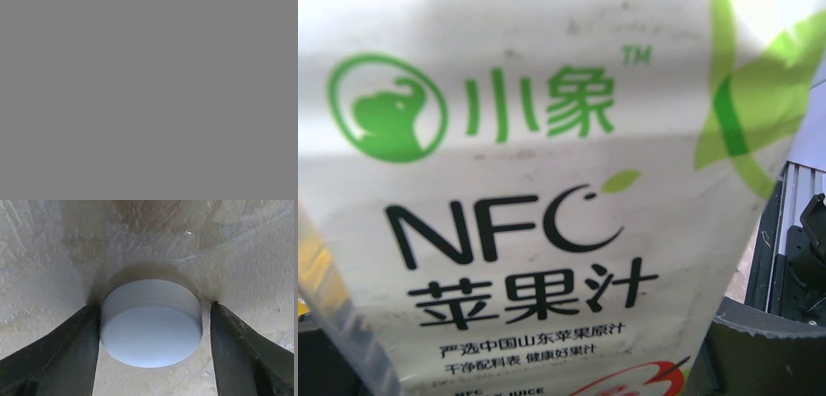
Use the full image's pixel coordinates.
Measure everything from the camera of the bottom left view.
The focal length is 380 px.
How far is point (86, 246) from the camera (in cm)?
12.9
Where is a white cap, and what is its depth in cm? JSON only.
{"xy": [150, 321], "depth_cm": 13.4}
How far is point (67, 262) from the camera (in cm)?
13.4
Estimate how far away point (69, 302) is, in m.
0.147
